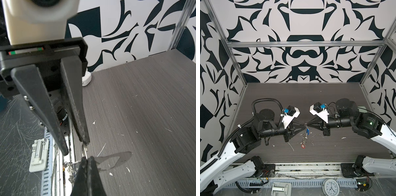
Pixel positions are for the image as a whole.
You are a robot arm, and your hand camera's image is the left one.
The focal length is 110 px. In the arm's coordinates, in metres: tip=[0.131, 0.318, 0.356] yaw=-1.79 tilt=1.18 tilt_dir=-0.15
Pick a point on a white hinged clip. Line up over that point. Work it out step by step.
White hinged clip: at (38, 154)
Going straight down, the gripper lands at: (105, 188)
Error right in the image ≈ -0.242 m
Error up in the image ≈ 0.103 m
Image right, in the arm's axes = (cos(yaw), sin(yaw)) = (cos(-1.79), sin(-1.79)) = (-0.217, -0.976)
Image up, in the arm's axes = (-sin(yaw), cos(yaw)) = (0.976, -0.217)
Move = error right × image right + error up × image up = -0.242 × (-0.217, -0.976) + 0.103 × (0.976, -0.217) = (0.153, 0.214) m
New position = tip + move = (0.131, 0.318) + (0.153, 0.214) = (0.284, 0.532) m
Length of the move = √(0.153² + 0.214²) = 0.263 m
Already lined up (within 0.02 m)? 0.263 ≥ 0.02, so no
